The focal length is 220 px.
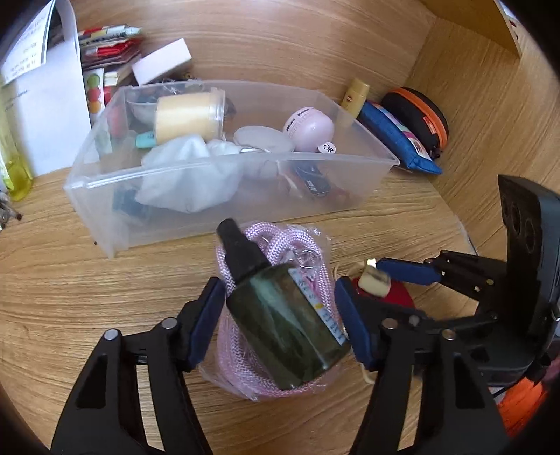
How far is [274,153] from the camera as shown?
0.12 m

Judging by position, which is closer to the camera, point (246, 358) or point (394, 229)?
point (246, 358)

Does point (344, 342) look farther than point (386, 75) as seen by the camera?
No

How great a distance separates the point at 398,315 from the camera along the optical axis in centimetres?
7.6

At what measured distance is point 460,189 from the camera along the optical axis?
0.29 meters

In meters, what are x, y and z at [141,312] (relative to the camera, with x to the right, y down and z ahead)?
(-0.093, 0.057, 0.114)

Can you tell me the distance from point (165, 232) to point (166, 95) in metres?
0.16

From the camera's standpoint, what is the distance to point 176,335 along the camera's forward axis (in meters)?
0.07

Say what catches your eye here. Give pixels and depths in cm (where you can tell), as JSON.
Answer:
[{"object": "bagged pink rope", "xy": [277, 245]}, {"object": "dark green spray bottle", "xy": [280, 315], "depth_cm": 8.1}, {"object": "clear plastic box", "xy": [224, 182]}]

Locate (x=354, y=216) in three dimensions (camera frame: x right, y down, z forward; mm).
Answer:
(80, -11, 223)

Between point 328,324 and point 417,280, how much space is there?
4.78 inches

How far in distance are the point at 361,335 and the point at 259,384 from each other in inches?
2.32

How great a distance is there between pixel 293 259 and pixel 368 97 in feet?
1.35

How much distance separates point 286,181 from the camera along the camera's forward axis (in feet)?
0.48

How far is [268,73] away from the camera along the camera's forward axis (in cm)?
28.8

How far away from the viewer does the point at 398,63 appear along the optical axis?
0.30 m

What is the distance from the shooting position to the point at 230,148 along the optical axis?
15.1cm
